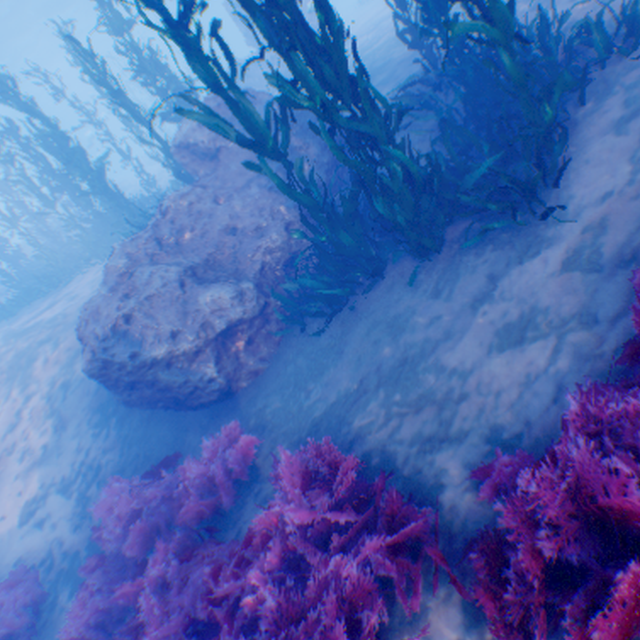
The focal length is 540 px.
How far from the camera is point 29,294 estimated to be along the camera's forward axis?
63.2ft

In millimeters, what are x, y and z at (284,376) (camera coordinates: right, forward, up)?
(-471, 7583, -720)

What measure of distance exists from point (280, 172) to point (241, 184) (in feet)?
2.98

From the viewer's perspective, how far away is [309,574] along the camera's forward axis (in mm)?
4320

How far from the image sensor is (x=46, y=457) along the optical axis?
10346mm

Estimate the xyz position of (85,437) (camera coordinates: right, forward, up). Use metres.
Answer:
(-4.15, 10.15, -2.02)

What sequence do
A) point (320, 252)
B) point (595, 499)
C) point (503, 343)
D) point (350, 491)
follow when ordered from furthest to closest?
point (320, 252) > point (503, 343) > point (350, 491) > point (595, 499)

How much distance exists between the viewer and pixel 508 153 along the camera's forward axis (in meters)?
6.57

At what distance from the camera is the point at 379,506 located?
455cm

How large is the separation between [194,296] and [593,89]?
19.9 ft

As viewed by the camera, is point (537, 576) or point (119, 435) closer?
point (537, 576)

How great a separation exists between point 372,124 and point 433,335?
8.04ft

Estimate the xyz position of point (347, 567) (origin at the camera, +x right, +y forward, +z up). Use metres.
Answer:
(0.20, 3.91, -1.66)

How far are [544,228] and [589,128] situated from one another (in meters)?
1.37

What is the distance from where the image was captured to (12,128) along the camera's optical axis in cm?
1718

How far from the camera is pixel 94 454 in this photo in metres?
9.85

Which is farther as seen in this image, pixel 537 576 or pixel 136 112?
pixel 136 112

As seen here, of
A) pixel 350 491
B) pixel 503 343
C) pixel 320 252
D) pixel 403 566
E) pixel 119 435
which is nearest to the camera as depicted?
pixel 403 566

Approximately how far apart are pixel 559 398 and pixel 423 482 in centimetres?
130

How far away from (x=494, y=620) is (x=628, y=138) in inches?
177

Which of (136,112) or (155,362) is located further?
(136,112)

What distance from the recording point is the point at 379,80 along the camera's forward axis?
1121 cm

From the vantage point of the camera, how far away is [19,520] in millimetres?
9906
